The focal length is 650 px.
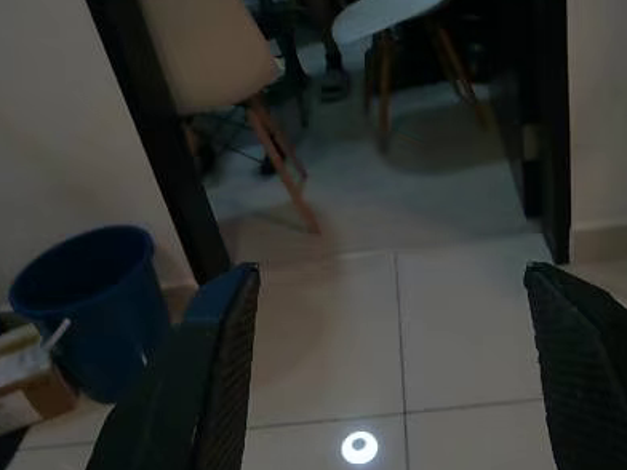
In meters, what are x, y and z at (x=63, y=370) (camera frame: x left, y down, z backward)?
(0.487, 0.262, -1.295)

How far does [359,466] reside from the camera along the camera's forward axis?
3.508ft

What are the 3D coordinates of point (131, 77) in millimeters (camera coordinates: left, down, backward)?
(329, -287, -1181)

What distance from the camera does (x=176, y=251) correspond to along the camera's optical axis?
1380 mm

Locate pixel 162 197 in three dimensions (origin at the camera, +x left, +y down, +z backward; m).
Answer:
(0.300, -0.076, -1.306)

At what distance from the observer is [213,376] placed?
0.262 feet

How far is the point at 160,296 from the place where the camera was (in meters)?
1.286

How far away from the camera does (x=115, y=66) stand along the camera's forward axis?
1.160m

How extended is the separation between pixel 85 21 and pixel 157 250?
485 millimetres

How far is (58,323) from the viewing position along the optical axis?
115.6 cm

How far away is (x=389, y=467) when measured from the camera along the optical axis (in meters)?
1.055

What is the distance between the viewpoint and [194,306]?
3.83 inches

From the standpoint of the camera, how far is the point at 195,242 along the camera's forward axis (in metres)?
1.385

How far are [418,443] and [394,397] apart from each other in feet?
0.348
